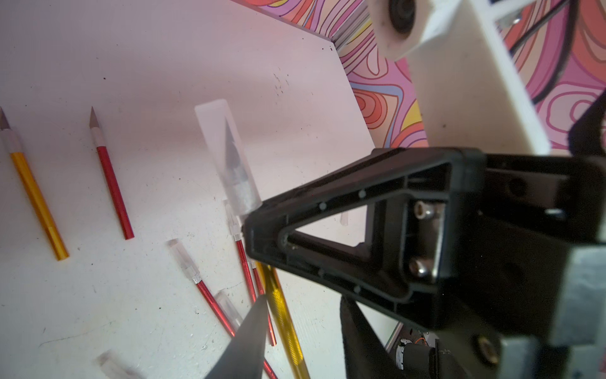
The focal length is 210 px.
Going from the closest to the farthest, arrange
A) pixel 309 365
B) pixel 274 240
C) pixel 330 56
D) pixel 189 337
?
pixel 274 240 < pixel 189 337 < pixel 309 365 < pixel 330 56

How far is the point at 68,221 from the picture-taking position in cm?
19.0

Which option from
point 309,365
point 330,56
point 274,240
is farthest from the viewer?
point 330,56

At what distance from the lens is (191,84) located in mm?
308

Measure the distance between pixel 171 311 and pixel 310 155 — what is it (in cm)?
31.7

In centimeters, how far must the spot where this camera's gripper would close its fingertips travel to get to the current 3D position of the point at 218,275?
19.7

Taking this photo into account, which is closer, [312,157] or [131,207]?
[131,207]

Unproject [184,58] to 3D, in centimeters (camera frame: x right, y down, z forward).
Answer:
(-17.7, -17.7, 31.3)

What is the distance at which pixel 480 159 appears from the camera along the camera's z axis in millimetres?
71

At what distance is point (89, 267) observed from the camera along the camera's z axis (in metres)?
0.190

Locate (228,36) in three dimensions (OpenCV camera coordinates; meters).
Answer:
(-0.137, -0.253, 0.382)

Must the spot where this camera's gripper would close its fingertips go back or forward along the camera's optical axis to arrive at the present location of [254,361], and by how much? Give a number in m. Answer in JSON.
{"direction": "back", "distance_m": 0.027}

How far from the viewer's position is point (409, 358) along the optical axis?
38.6cm

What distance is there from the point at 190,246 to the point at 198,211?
40 mm

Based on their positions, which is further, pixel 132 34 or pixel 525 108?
pixel 132 34

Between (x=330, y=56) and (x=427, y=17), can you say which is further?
(x=330, y=56)

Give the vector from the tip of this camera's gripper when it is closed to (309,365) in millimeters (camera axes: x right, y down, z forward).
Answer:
(7, 184, 201)

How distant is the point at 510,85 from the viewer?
7.5cm

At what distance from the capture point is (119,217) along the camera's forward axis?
211 mm

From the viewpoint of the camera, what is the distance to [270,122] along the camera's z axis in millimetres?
387

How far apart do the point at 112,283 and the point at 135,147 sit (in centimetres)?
13.3

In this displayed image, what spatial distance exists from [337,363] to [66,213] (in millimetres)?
377

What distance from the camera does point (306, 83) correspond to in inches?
19.61

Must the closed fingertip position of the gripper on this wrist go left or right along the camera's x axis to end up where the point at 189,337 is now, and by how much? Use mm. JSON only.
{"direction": "left", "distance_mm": 119}

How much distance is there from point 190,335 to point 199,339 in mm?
10

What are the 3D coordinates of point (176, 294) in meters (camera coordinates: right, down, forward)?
(-0.135, 0.107, 0.224)

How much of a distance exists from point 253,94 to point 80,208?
28.0 centimetres
